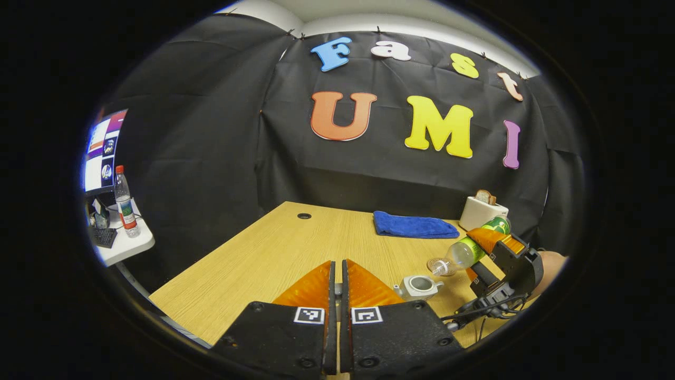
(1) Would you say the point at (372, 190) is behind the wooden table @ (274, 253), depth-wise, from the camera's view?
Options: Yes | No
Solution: Yes
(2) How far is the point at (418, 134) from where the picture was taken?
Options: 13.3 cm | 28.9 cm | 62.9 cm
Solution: 62.9 cm
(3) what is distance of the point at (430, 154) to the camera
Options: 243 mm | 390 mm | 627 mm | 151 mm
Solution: 627 mm
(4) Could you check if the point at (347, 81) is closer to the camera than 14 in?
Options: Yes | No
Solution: No
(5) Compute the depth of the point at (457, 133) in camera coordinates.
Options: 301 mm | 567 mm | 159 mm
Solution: 567 mm
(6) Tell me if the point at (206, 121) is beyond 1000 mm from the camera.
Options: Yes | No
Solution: No
